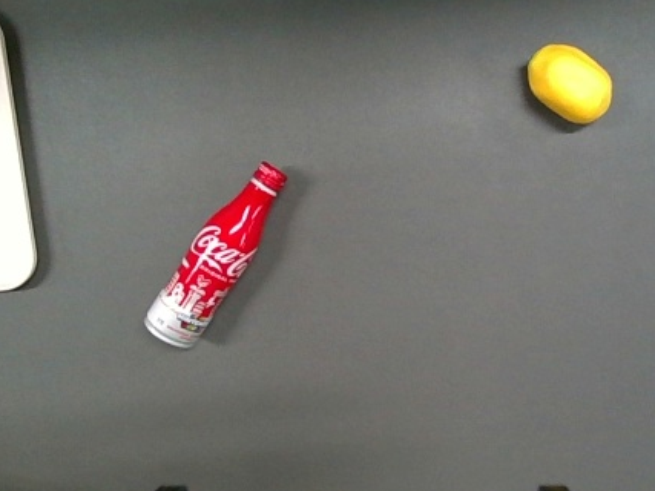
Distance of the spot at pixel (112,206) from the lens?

60.5 cm.

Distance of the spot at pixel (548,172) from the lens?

55.6 cm.

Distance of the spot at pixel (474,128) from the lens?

56.1 cm.

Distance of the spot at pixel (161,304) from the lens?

55.9 cm.

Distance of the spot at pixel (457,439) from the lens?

58.4 cm.

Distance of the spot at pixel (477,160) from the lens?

56.3 cm.

